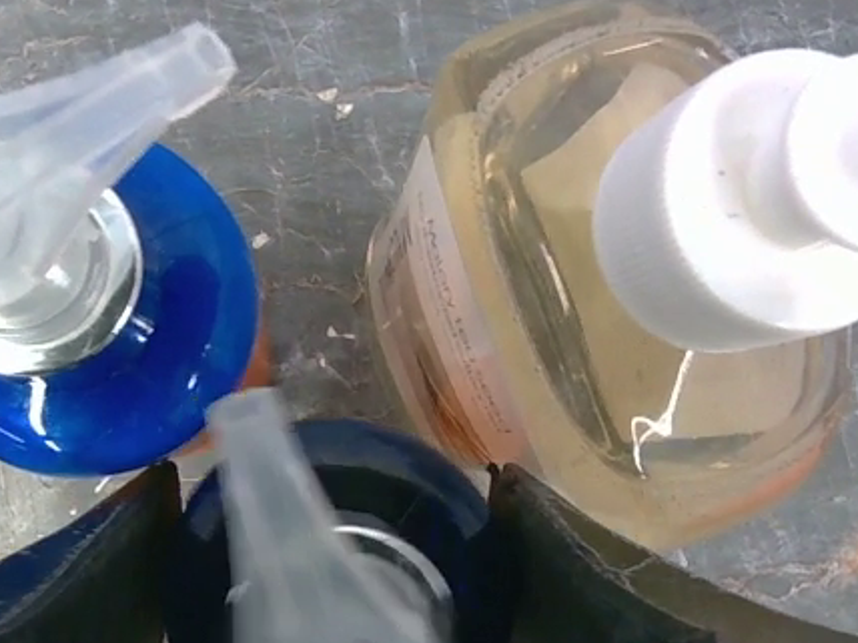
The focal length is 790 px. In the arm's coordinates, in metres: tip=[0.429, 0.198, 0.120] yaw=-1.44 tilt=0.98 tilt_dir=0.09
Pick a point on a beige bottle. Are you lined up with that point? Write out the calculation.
Beige bottle: pixel (644, 231)
Going straight down, the gripper lands at: (333, 491)
Error right in the image ~ 0.034 m
Error up in the image ~ 0.032 m
Image right, in the arm's axes = (cos(yaw), sin(yaw)) = (cos(-1.44), sin(-1.44)) = (0.130, -0.991)
Image up, in the arm's axes = (-sin(yaw), cos(yaw)) = (0.991, 0.130)
Move = error right * image right + error up * image up = 0.034 * (0.130, -0.991) + 0.032 * (0.991, 0.130) = (0.036, -0.030) m
Target = tip + move = (0.429, 0.198) + (0.036, -0.030) = (0.465, 0.168) m
Distance to move = sqrt(0.036**2 + (-0.030)**2) = 0.047 m
Lined up (within 0.02 m)? 0.047 >= 0.02, so no
